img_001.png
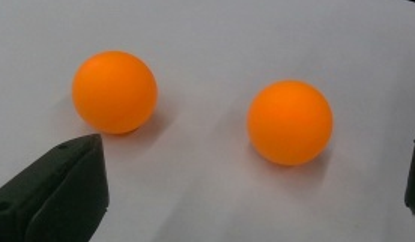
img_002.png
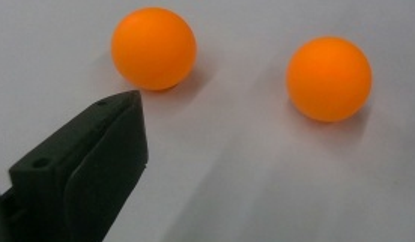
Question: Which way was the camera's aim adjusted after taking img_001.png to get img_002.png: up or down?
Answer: down

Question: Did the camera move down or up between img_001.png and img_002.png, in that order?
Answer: down

